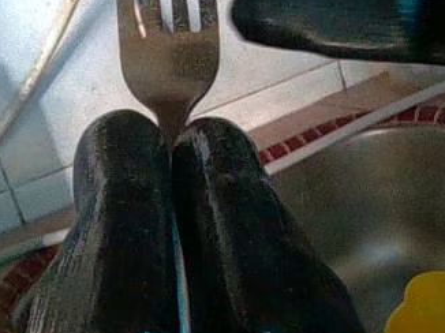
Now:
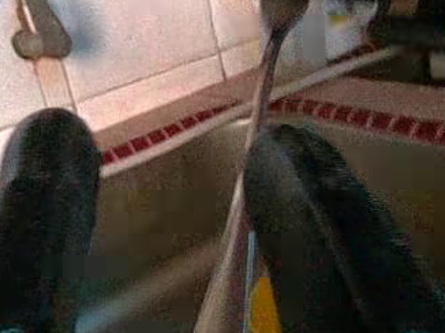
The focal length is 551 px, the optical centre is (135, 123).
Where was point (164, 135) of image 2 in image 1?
[285, 149]
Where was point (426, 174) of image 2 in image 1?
out of view
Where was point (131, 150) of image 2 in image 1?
hidden
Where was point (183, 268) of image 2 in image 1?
hidden
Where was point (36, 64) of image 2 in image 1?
hidden
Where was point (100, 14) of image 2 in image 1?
hidden
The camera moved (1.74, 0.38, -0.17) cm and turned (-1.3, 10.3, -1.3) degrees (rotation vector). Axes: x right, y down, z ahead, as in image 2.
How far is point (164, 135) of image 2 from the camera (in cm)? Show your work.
Match in image 1: (285, 149)
Lens distortion: small
Without the rotation = (285, 149) rotated by (1.3, -10.3, 1.3) degrees = (182, 138)
Shift in x = 182 - 164 = 18 px
Pixels from centre = 182 - 135 = 47 px
Depth = (focal length * move right - pixels from centre * move ahead) / shift = (551 * 1.74 - 47 * (-0.17)) / 18 = (958.74 - (-7.99)) / 18 = 966.73 / 18 = 53.7 cm
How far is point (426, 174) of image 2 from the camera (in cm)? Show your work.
Match in image 1: out of view, so can't triangulate
Estimated depth: about 42.4 cm
